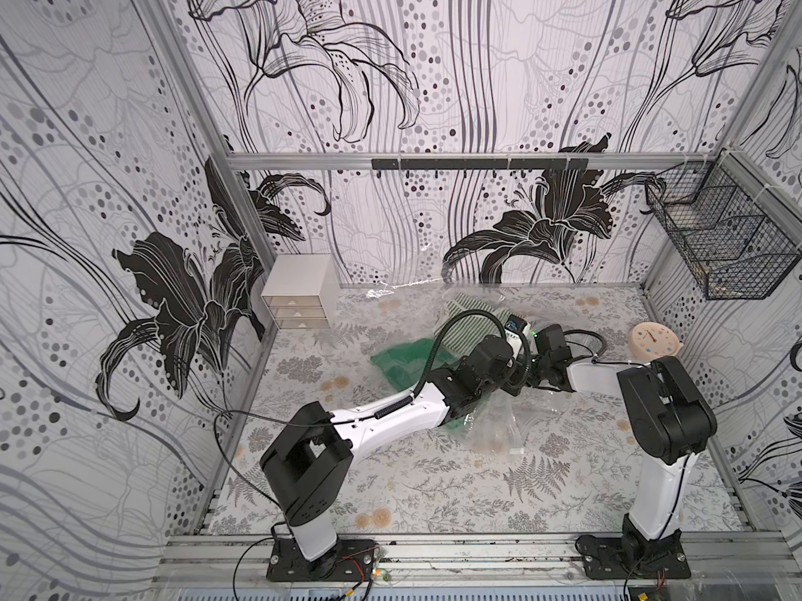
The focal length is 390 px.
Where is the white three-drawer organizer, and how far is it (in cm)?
(300, 291), 102.5 cm
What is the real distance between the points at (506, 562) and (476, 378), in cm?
40.8
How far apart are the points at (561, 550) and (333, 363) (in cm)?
69.6
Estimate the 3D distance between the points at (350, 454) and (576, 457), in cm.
60.5
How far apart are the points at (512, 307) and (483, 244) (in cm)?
21.1
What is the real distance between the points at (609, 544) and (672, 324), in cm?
68.6
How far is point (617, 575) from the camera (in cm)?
72.4
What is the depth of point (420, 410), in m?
0.552
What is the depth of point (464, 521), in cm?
80.0
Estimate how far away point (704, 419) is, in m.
0.531
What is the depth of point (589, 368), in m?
0.690
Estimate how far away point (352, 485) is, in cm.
85.2
